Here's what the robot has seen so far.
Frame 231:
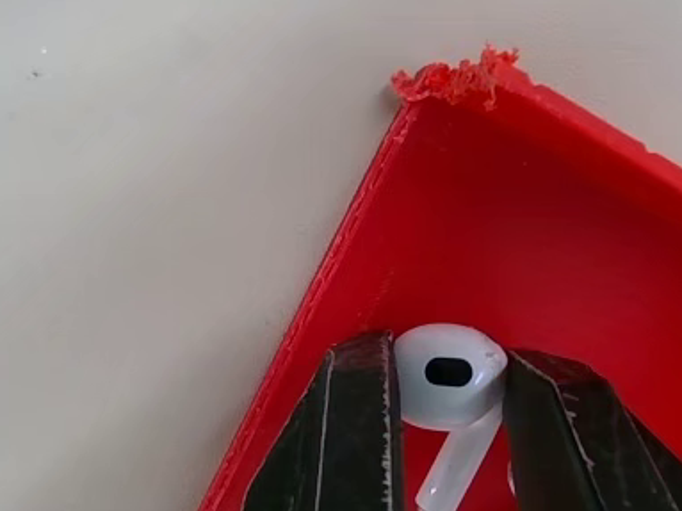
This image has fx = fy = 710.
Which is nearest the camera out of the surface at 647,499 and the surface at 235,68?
surface at 647,499
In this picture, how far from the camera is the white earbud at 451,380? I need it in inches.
3.9
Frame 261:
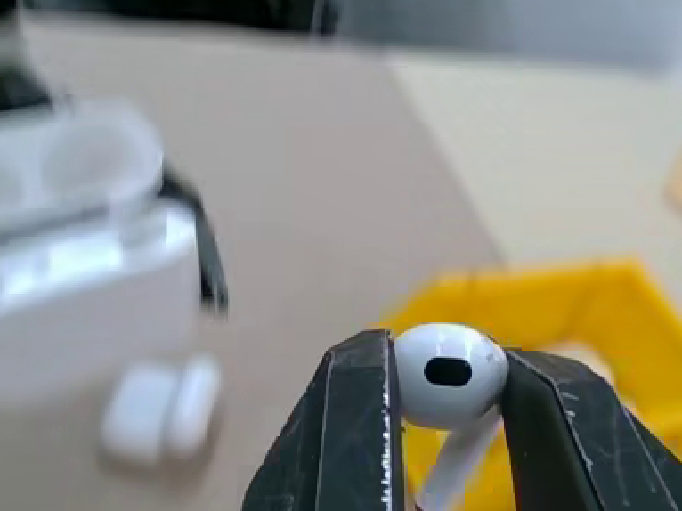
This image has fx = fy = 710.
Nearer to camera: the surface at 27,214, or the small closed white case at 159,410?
surface at 27,214
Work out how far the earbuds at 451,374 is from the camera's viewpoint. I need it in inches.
3.7
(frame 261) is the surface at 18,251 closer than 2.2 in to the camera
no
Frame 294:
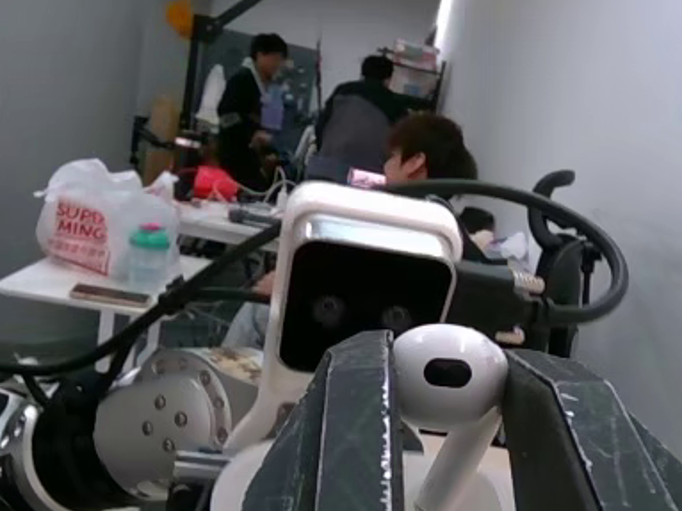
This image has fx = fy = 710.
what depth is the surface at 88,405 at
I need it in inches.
11.6
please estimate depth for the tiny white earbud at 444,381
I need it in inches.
3.8
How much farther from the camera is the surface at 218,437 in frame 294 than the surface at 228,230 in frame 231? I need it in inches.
6.4
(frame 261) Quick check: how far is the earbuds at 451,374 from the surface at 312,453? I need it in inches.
1.3
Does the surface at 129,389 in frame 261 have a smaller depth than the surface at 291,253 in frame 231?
no
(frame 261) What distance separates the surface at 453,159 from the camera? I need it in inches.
23.5
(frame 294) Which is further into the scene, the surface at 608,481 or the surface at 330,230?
surface at 330,230
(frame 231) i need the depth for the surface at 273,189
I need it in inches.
3.8
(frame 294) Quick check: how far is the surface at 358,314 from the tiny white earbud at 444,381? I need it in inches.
2.9
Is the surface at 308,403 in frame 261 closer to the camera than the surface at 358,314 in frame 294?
yes
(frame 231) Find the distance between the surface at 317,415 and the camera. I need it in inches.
3.1
